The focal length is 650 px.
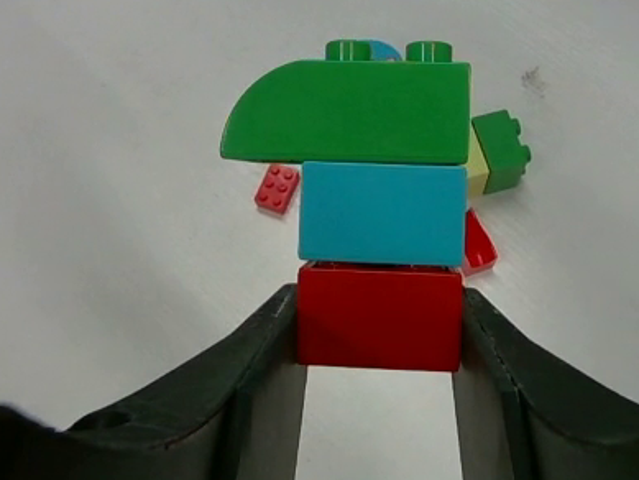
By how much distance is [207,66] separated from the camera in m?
0.382

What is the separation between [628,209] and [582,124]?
5.4 centimetres

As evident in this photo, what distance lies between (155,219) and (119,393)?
9.0 centimetres

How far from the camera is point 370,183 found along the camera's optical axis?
12.0 centimetres

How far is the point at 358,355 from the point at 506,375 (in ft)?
0.131

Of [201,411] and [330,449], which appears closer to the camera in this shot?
[201,411]

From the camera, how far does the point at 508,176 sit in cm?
31.9

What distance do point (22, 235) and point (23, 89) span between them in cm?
9.2

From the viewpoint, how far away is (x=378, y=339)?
0.406 ft

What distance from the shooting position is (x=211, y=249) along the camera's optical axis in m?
0.346

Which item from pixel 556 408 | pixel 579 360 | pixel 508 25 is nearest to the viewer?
pixel 556 408

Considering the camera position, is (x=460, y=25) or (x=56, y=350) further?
(x=460, y=25)

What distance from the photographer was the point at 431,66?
11.8 centimetres

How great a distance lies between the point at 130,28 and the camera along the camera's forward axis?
1.300 ft

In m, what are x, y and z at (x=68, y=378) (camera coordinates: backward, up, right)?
(-0.333, -0.068, -0.123)

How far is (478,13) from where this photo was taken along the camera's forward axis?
373mm

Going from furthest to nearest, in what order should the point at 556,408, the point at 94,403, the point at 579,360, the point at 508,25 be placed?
1. the point at 508,25
2. the point at 94,403
3. the point at 579,360
4. the point at 556,408

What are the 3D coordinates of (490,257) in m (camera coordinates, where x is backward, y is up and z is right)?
(-0.313, -0.008, 0.084)

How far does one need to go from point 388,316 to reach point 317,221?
0.074 ft

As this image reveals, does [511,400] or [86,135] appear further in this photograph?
[86,135]

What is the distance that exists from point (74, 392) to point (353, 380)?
5.40 inches

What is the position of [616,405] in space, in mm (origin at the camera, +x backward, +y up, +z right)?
(-77, -20, 36)

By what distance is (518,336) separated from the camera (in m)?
0.110
